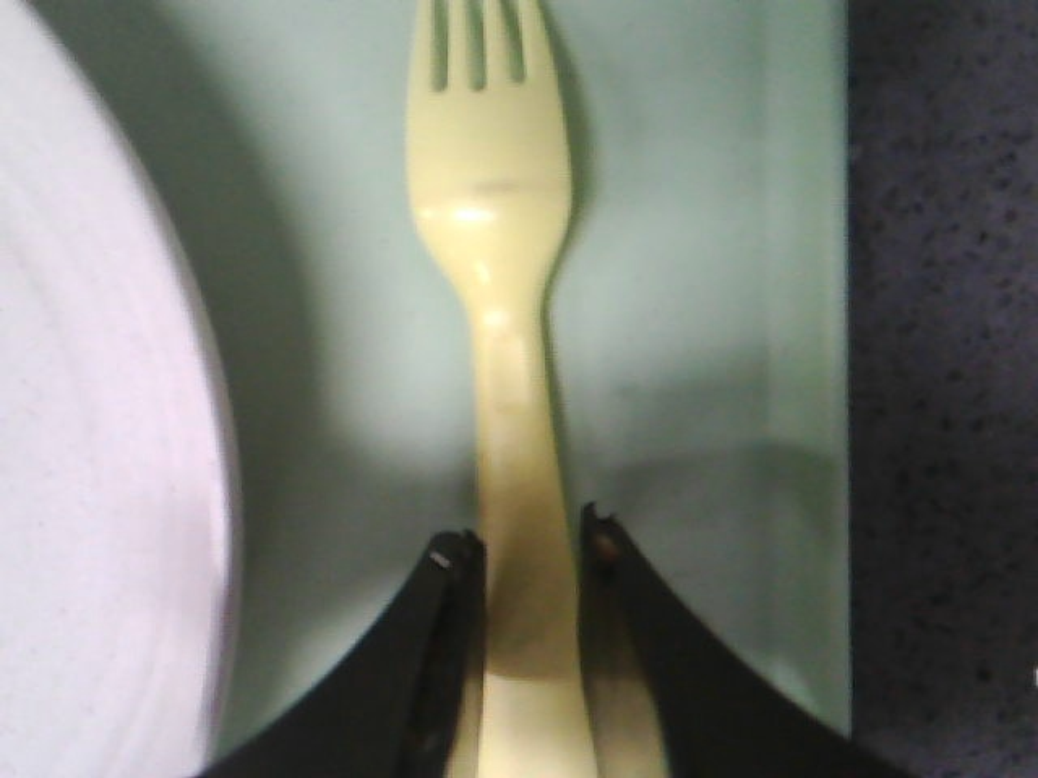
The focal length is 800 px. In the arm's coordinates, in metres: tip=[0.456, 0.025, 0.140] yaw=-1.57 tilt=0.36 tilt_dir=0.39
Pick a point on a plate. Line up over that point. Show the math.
Plate: pixel (117, 474)
Where the gripper would land: (543, 568)
Offset right in the image ≈ -0.076 m
Offset up in the image ≈ 0.014 m
Image right, in the arm's axes = (cos(yaw), sin(yaw)) = (cos(-1.57), sin(-1.57)) = (0.001, -1.000)
Image up, in the arm's axes = (-sin(yaw), cos(yaw)) = (1.000, 0.001)
Move = offset right · image right + offset up · image up = -0.076 · (0.001, -1.000) + 0.014 · (1.000, 0.001) = (0.014, 0.076) m
Goal = tip + move = (0.456, 0.025) + (0.014, 0.076) = (0.470, 0.101) m
Distance to move = √(0.014² + 0.076²) = 0.077 m
Lined up already (within 0.02 m)? 0.077 ≥ 0.02, so no
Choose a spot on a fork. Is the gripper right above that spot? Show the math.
Fork: pixel (488, 153)
Where the gripper would land: (543, 568)
Offset right in the image ≈ -0.007 m
Offset up in the image ≈ 0.066 m
Image right, in the arm's axes = (cos(yaw), sin(yaw)) = (cos(-1.57), sin(-1.57)) = (0.001, -1.000)
Image up, in the arm's axes = (-sin(yaw), cos(yaw)) = (1.000, 0.001)
Move = offset right · image right + offset up · image up = -0.007 · (0.001, -1.000) + 0.066 · (1.000, 0.001) = (0.066, 0.007) m
Goal = tip + move = (0.456, 0.025) + (0.066, 0.007) = (0.522, 0.032) m
Distance to move = √(0.066² + 0.007²) = 0.066 m
Lined up (within 0.02 m)? 0.066 ≥ 0.02, so no
